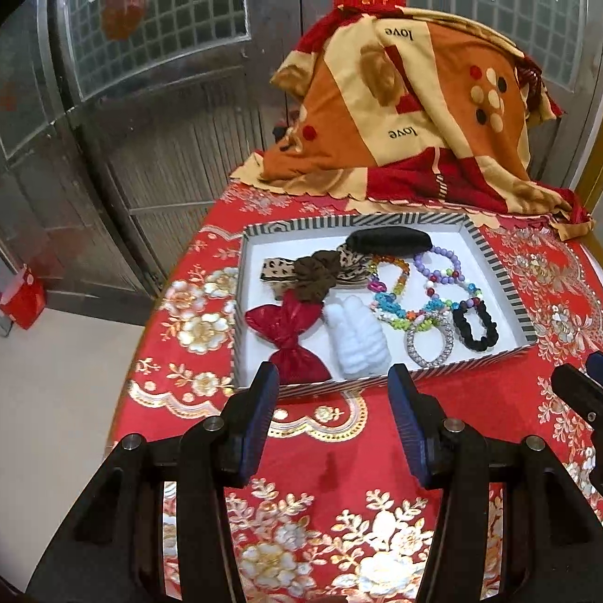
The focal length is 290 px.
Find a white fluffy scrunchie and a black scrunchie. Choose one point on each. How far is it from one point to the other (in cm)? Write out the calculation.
White fluffy scrunchie: at (359, 339), depth ≈ 26.8 cm
Black scrunchie: at (475, 325), depth ≈ 31.4 cm
Gap across the image ≈ 14.8 cm
Depth gap = 31.4 - 26.8 = 4.6 cm
Total distance = √(gap across the image² + depth gap²) = √(14.8² + 4.6²) = 15.5 cm
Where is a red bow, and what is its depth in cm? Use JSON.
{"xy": [289, 336], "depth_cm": 28.3}
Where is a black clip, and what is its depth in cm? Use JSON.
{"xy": [389, 241], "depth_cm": 34.9}
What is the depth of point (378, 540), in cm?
18.4
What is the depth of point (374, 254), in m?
0.361
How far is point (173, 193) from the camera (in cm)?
81.9
